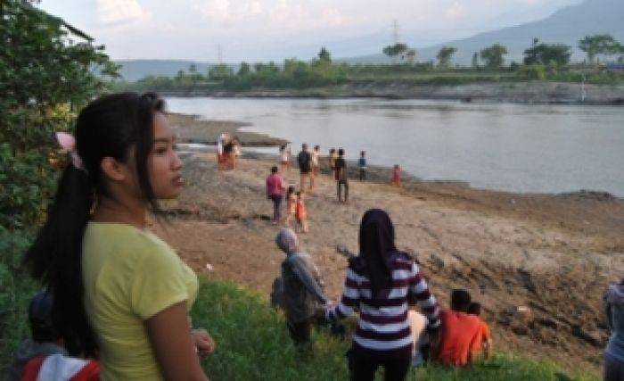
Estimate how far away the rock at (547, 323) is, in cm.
1015.6
